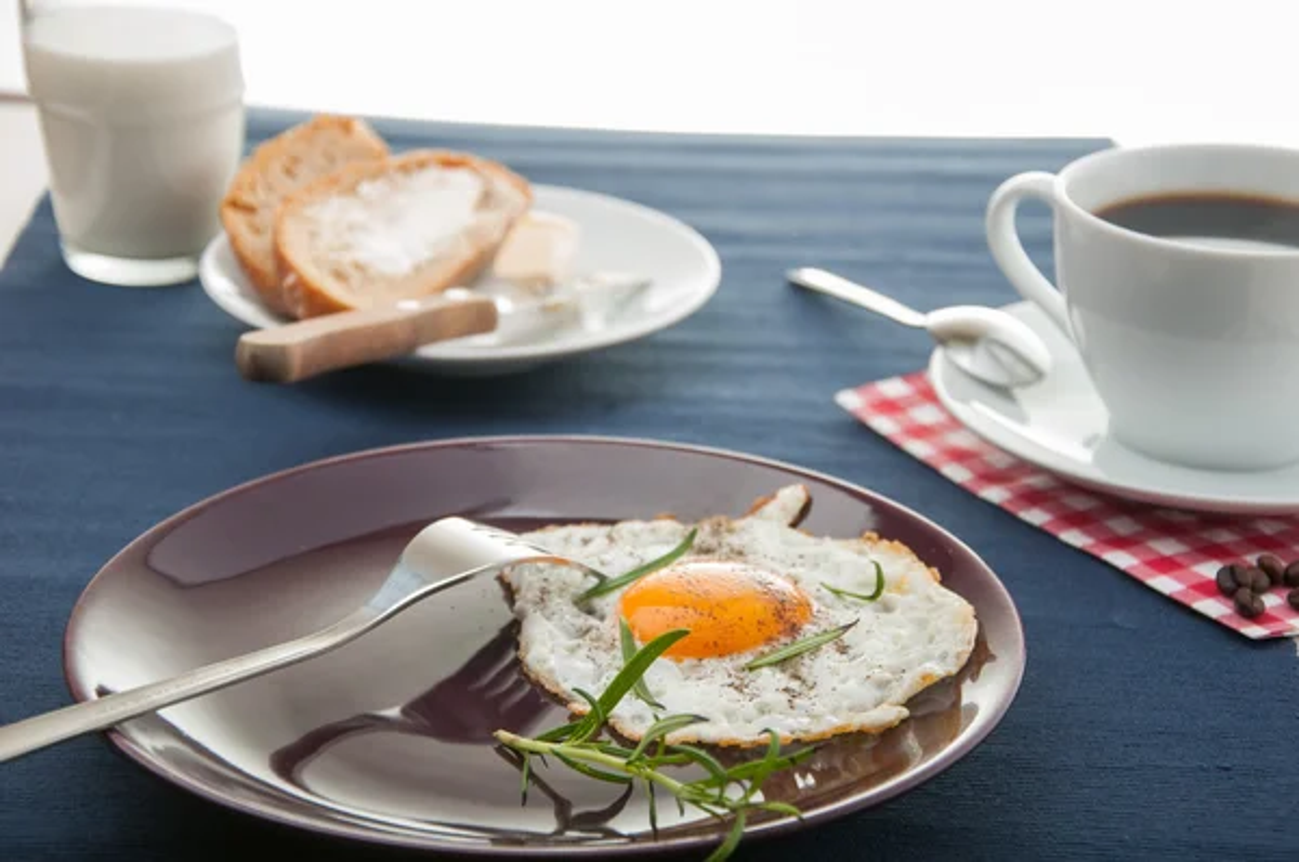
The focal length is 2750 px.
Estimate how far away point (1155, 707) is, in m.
0.749
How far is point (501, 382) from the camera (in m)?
0.926
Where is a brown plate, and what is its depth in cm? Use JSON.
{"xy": [455, 652], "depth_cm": 73.1}
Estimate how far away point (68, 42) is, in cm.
101.6
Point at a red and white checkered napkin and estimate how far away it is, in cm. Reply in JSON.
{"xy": [1087, 512], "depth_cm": 84.5}
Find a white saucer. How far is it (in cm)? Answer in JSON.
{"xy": [598, 252], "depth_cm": 101.4}
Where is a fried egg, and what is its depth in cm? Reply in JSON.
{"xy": [741, 624], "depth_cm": 72.6}
